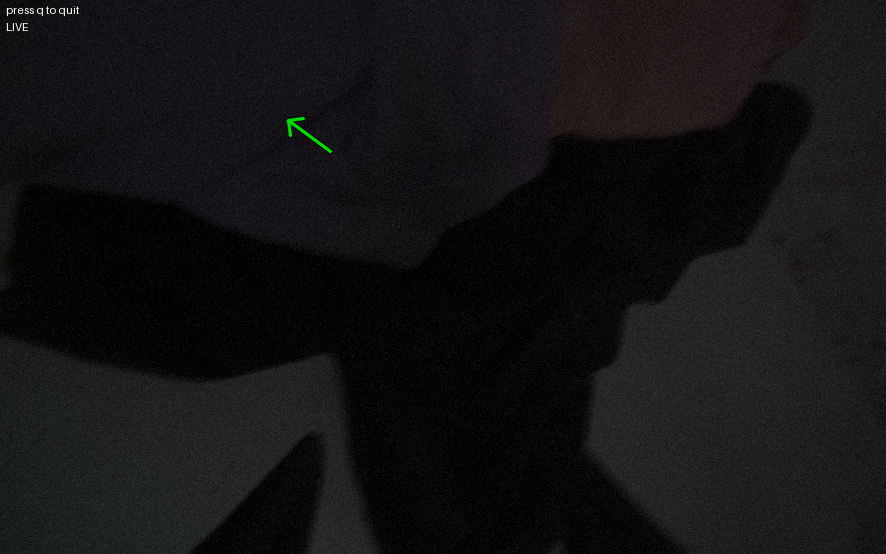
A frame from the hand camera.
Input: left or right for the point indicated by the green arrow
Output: left
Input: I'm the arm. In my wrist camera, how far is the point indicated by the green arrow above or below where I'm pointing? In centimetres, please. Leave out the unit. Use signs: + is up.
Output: +8.4
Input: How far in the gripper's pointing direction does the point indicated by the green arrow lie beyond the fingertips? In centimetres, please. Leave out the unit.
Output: 3.5
